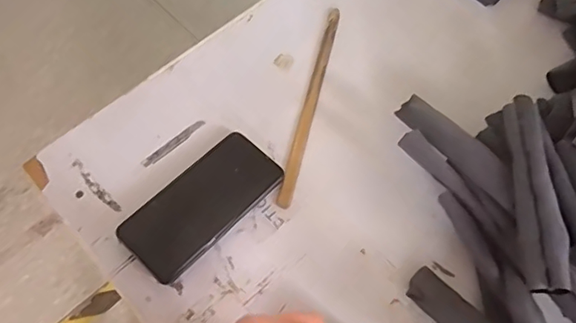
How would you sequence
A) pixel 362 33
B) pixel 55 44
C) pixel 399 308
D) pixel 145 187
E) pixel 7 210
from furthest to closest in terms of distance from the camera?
pixel 55 44 → pixel 7 210 → pixel 362 33 → pixel 145 187 → pixel 399 308

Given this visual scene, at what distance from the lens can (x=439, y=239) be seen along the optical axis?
50.9cm

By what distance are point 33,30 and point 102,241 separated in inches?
57.13

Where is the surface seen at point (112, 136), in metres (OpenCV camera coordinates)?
(-0.194, -0.027, 0.564)

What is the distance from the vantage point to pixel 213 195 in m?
0.523

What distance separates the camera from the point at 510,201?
46.3 cm

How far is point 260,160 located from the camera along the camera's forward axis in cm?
53.8

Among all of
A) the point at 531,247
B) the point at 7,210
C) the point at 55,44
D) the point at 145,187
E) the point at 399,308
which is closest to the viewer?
the point at 531,247

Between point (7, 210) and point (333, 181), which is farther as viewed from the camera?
point (7, 210)

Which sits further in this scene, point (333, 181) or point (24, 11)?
point (24, 11)

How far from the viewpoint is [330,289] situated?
49.3cm

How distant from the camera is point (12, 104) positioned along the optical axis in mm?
1511

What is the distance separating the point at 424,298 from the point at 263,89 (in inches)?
11.37

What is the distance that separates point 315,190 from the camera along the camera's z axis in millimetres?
536

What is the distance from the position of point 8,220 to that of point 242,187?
1065mm

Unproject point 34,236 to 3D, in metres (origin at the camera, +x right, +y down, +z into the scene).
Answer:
(-0.653, 0.194, 1.316)

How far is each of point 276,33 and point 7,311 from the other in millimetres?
1041

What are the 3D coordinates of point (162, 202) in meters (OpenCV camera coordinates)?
(-0.127, 0.042, 0.517)

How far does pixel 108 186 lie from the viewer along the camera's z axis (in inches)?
21.15

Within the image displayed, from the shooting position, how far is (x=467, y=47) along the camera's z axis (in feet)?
2.057

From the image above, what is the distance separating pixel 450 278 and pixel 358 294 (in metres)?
0.092

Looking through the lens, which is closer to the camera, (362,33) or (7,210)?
(362,33)

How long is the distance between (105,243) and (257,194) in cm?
15.9
